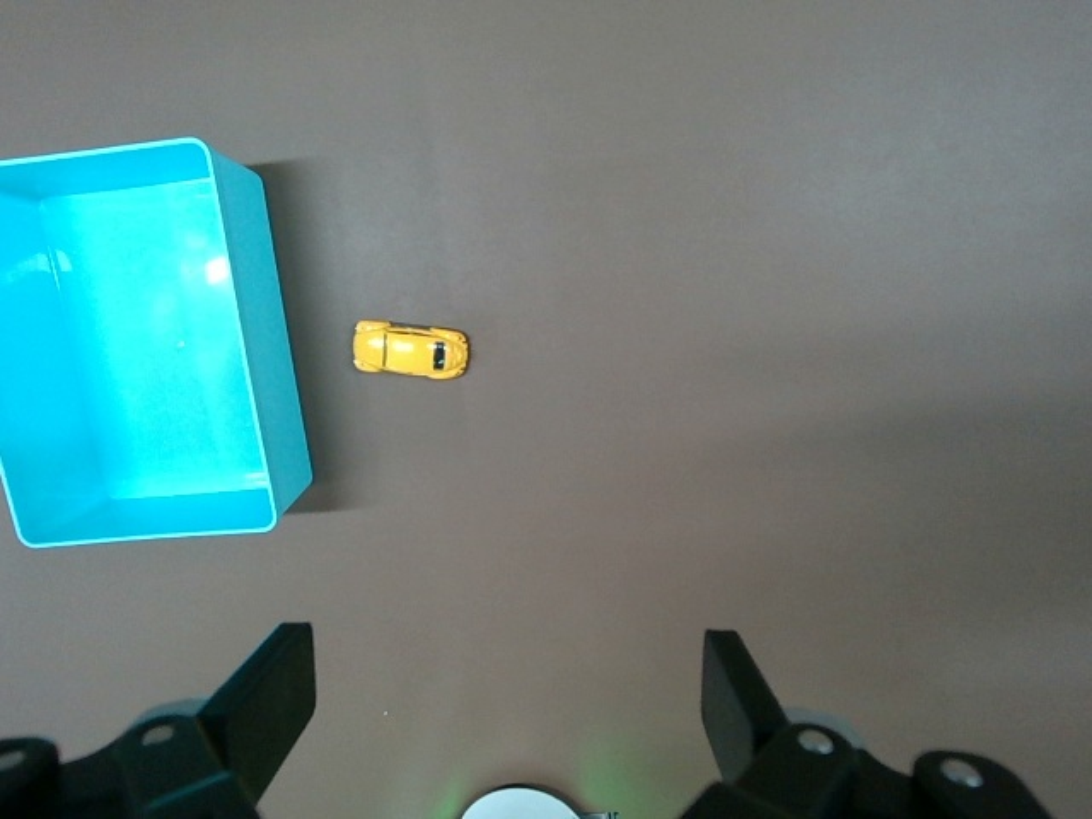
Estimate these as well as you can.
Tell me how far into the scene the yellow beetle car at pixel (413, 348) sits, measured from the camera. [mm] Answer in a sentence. The z-distance from the camera to the yellow beetle car at pixel (413, 348) is 596 millimetres.
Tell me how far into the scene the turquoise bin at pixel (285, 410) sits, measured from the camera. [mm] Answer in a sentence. The z-distance from the camera to the turquoise bin at pixel (285, 410) is 591 millimetres.
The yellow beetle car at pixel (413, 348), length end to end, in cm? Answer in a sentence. Along its longest axis, the yellow beetle car at pixel (413, 348) measures 10.8 centimetres.
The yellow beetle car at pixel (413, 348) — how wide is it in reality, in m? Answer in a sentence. The yellow beetle car at pixel (413, 348) has a width of 0.044 metres.
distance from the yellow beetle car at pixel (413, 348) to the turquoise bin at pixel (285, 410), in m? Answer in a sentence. The yellow beetle car at pixel (413, 348) and the turquoise bin at pixel (285, 410) are 0.127 metres apart.
